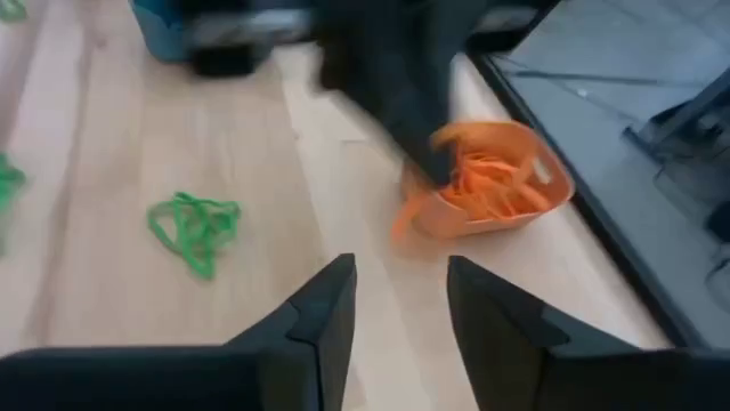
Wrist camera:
gripper goes 6 in forward, fingertips past the teal basket at x=157, y=18?
A: Yes B: No
Answer: B
Which way — left or right — should the gripper slide to avoid the orange basket at x=508, y=140?
A: left B: right
Answer: A
The teal basket at x=157, y=18 fixed: must the gripper move left to align with it?
A: Yes B: No
Answer: A
In the photo, which way is away from the teal basket at x=157, y=18 for the gripper, vertically speaking?
A: up B: down
Answer: B
In the image, is the teal basket at x=157, y=18 down or up with respect to the orange basket at x=508, y=140?
A: up B: down
Answer: A
With a forward move of 9 in, do the fingertips end up beyond where they'd be level with the orange basket at x=508, y=140?
A: Yes B: No
Answer: B
